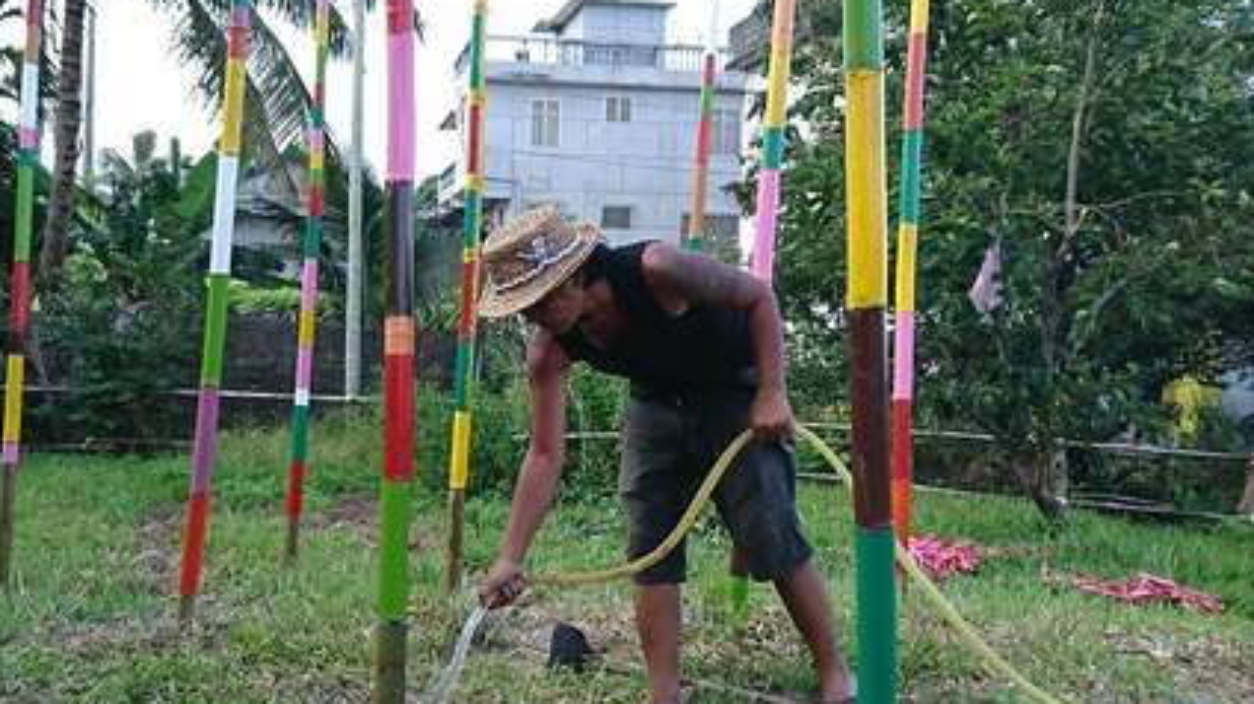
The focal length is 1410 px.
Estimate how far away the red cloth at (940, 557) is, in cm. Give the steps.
Edge pixels: (907, 547), (983, 559)
True size ≈ 36.3 cm
Apparent size = sqrt((983 - 907)^2 + (559 - 547)^2) = 77 px
Depth = focal length * true size / apparent size = 1410 * 36.3 / 77 = 664.7 cm
